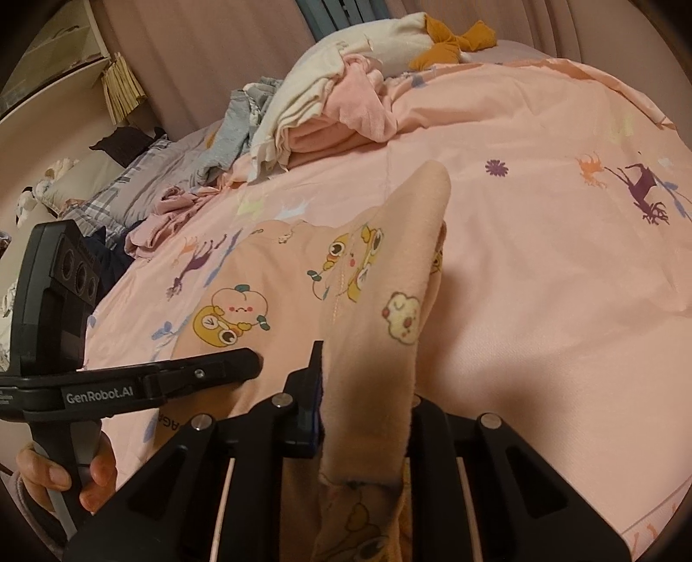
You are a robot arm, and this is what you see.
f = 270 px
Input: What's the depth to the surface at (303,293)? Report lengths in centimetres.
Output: Around 17.1 centimetres
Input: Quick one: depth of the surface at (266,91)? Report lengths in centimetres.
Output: Around 45.6 centimetres
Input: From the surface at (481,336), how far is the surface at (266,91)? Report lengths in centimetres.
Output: Around 61.3 centimetres
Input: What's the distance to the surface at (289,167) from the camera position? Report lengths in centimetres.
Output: Around 44.0 centimetres
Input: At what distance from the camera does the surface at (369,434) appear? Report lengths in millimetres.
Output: Around 63 millimetres
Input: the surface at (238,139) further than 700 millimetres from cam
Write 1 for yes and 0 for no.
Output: 0
